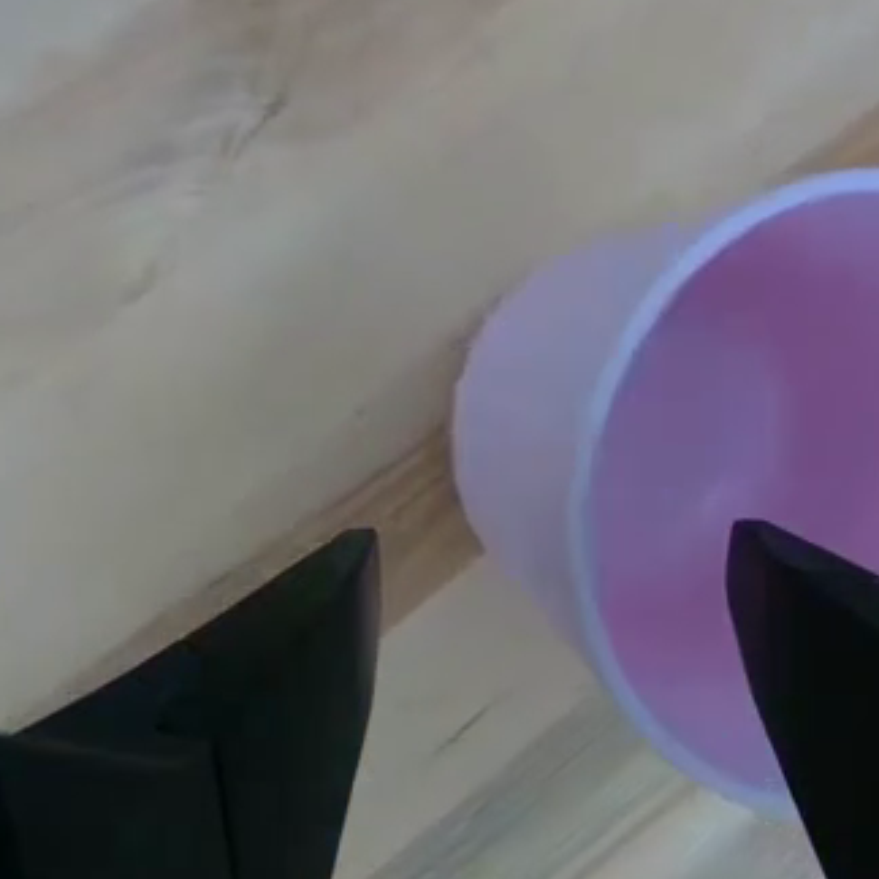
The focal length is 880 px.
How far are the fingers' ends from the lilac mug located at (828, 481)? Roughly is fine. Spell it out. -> Ten centimetres.
